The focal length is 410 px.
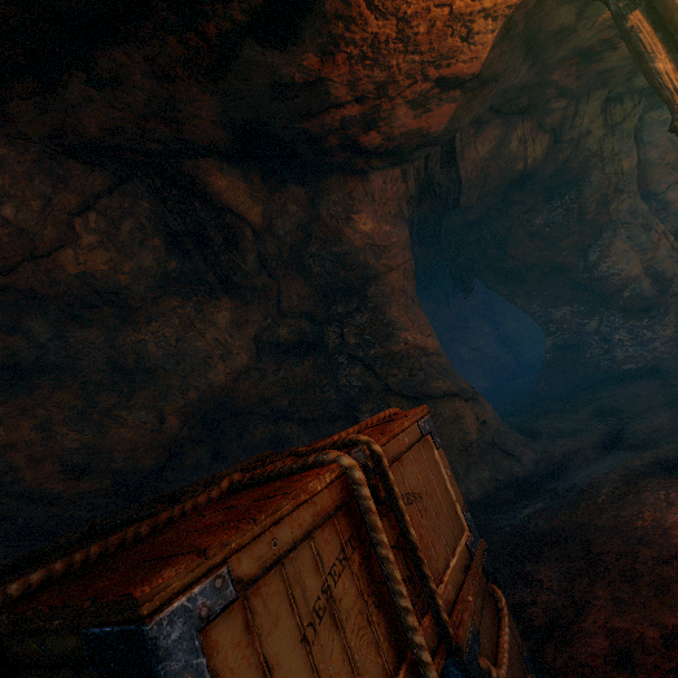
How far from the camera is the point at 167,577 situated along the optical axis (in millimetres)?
958

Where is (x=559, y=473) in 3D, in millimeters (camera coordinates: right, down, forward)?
(2948, 1790, 5713)

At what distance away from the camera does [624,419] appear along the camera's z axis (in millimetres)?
6901

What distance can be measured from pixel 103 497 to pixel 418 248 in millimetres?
9481

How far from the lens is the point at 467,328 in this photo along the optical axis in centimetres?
1702

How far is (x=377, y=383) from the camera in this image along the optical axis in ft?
20.4

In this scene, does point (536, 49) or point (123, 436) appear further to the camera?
point (536, 49)

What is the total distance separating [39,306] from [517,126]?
7.63m

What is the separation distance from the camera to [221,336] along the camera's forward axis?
572cm

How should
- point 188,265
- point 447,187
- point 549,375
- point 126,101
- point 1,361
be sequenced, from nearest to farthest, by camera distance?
point 126,101, point 1,361, point 188,265, point 447,187, point 549,375

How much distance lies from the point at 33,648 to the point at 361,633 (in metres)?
0.97

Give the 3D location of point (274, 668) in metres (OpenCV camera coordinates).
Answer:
(-0.17, 0.87, 1.13)

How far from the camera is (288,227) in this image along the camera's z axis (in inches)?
240

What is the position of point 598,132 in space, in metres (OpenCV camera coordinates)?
(4.87, -3.89, 7.72)

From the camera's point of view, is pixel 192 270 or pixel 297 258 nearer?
pixel 192 270

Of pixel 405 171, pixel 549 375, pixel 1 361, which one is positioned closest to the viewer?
pixel 1 361

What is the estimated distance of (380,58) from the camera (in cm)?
380

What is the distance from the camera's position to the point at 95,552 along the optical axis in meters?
1.48

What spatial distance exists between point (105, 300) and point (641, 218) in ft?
32.8

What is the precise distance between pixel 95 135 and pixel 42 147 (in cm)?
49

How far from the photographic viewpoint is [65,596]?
1.11 meters

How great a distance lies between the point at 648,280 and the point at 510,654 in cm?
875

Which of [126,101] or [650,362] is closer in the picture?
[126,101]
